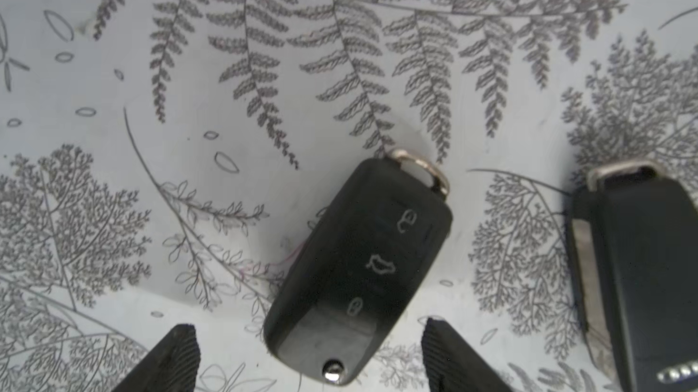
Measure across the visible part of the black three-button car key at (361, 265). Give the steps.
Actual size ≈ 7.0 cm
Edges: (294, 370), (428, 163)
Size in pixels = √((428 - 294)² + (370 - 163)²) = 247 px
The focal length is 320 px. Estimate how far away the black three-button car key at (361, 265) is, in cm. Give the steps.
Depth = focal length · actual size / size in pixels = 320 · 7.0 / 247 = 9.1 cm
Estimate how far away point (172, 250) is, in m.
0.103
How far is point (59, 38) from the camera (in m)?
0.092
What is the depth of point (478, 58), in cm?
9.6
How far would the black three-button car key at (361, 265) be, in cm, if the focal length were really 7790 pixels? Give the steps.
Depth = focal length · actual size / size in pixels = 7790 · 7.0 / 247 = 220.8 cm
